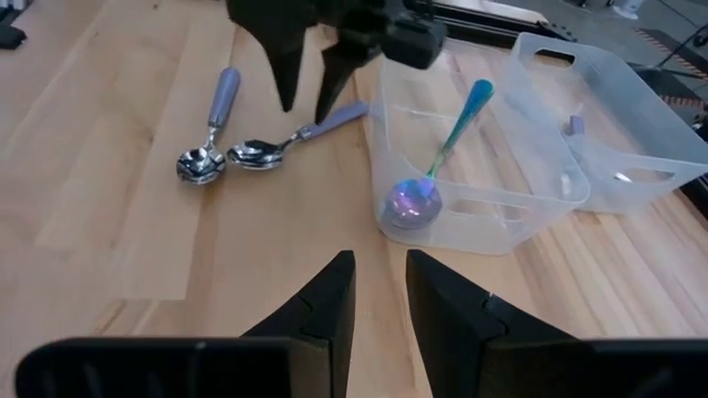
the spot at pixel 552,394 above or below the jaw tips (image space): Below
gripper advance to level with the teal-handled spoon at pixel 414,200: 14 cm
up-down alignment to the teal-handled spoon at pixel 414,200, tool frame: Down: 3 cm
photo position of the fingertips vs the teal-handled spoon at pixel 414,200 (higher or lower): Lower
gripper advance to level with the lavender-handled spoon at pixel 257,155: 18 cm
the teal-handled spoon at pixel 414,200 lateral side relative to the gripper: Right
